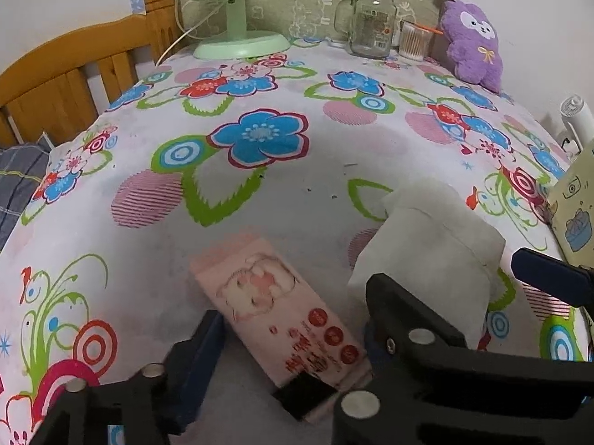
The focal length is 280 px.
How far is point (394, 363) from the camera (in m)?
0.06
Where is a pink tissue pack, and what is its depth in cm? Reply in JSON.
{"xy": [276, 309], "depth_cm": 11.3}
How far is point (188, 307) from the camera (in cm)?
12.8
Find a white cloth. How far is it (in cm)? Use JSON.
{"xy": [431, 240], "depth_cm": 11.3}
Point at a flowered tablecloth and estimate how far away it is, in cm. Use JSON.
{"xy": [243, 181], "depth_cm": 18.1}
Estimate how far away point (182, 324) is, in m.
0.12
